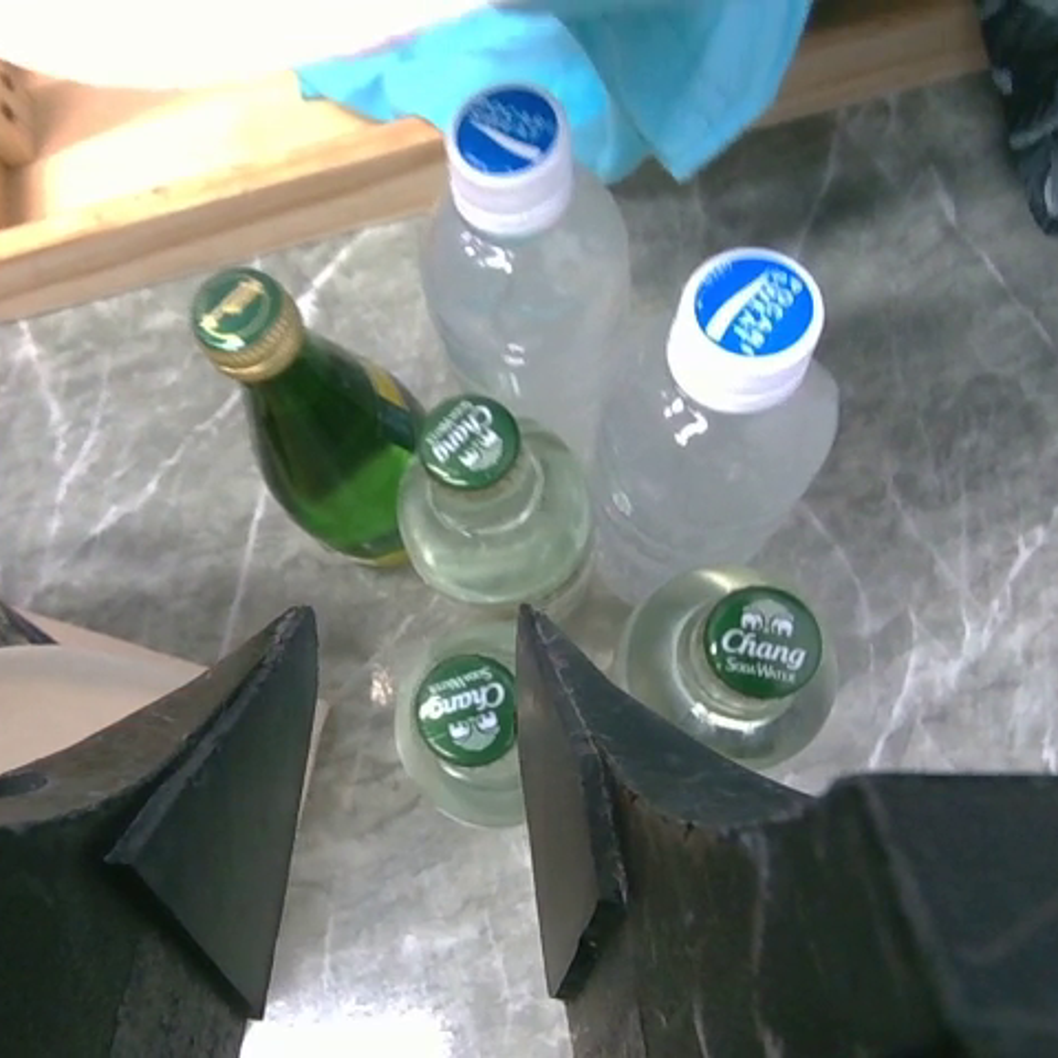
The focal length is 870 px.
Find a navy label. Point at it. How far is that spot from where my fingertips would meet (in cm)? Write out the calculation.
Where the fingertips would meet: pixel (411, 631), depth ≈ 14.9 cm
Navy label: pixel (750, 303), depth ≈ 18.2 cm
Forward = object depth - fingertip depth = 18.2 - 14.9 = 3.3 cm
Right of the fingertips ≈ 7.0 cm
Down from the fingertips ≈ -6.5 cm
Total distance = √(forward² + right² + down²) = √(3.3² + 7.0² + (-6.5)²) = 10.1 cm
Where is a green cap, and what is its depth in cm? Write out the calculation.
Location: (466, 715)
Edge pixels: (463, 655), (463, 765)
Size in pixels = 765 - 655 = 110 px
True size ≈ 2.6 cm
Depth = focal length × true size / size in pixels = 870 × 2.6 / 110 = 20.6 cm
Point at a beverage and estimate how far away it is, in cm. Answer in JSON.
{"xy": [333, 424], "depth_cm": 27.2}
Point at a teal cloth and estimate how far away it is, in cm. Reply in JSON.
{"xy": [662, 78], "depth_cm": 18.7}
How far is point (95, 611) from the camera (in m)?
0.42
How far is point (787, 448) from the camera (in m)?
0.22
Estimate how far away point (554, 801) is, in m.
0.10
